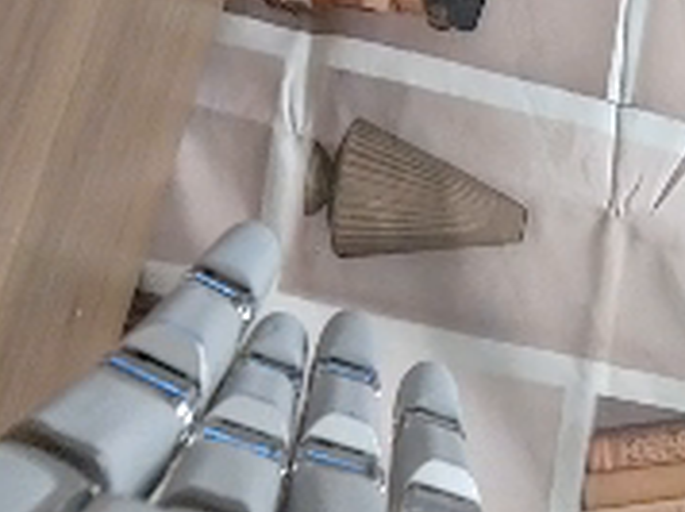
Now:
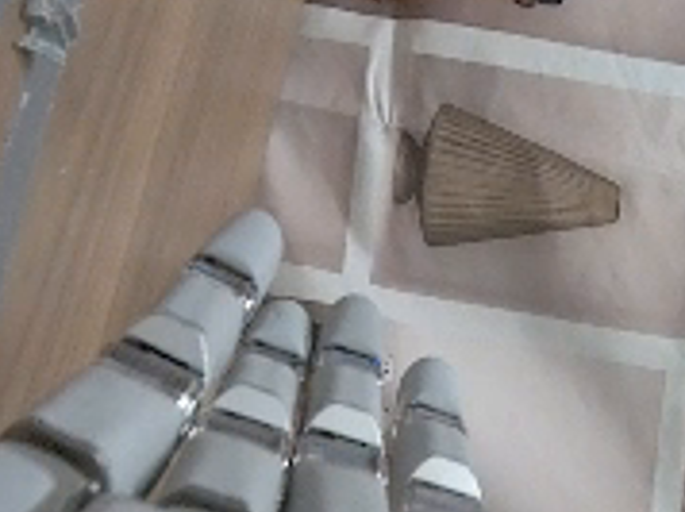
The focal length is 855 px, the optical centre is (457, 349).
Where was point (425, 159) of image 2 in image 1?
[336, 171]
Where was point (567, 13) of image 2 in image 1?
[479, 39]
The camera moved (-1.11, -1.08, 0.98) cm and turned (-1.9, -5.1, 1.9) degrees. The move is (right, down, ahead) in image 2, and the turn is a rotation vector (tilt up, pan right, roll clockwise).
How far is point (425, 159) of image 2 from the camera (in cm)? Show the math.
Same point in image 1: (336, 171)
Lens distortion: small, but non-square pixels can throw off triangulation
Estimated depth ≈ 51.0 cm
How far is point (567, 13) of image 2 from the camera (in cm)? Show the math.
Same point in image 1: (479, 39)
Lens distortion: small, but non-square pixels can throw off triangulation
Estimated depth ≈ 50.9 cm
